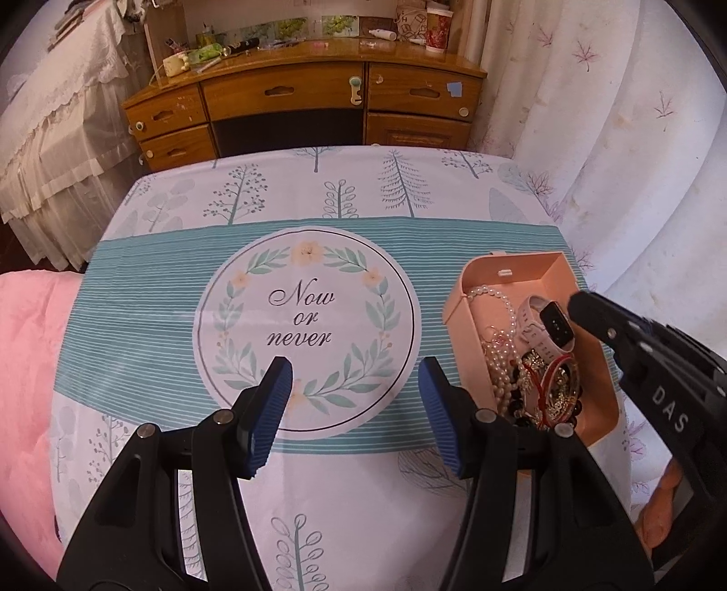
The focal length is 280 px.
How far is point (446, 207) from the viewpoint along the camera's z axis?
1.037 ft

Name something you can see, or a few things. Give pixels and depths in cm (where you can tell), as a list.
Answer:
- pale pink smartwatch (548, 323)
- pearl necklace (498, 350)
- peach jewelry box (514, 267): 23.1 cm
- wooden desk (318, 91): 65.5 cm
- pink blanket (27, 364)

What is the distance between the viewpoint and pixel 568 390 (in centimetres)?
17.9

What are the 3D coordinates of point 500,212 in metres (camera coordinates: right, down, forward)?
(0.186, -0.093, 0.317)

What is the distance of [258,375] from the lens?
207 mm

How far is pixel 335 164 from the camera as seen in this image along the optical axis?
1.177 feet

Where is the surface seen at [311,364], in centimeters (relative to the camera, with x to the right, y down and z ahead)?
(-3.6, 6.3, 21.4)

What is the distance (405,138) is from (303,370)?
810mm

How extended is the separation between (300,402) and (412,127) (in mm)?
830

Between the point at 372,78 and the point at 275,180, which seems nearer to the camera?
the point at 275,180

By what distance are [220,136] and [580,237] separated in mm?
1021

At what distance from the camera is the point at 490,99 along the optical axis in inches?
23.72

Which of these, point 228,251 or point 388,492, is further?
point 228,251

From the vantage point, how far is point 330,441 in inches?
7.15

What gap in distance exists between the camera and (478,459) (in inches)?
2.44

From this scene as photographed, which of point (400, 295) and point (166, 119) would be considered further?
point (166, 119)

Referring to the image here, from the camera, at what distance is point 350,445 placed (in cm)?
18.0

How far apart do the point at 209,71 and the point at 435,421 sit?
3.168 feet
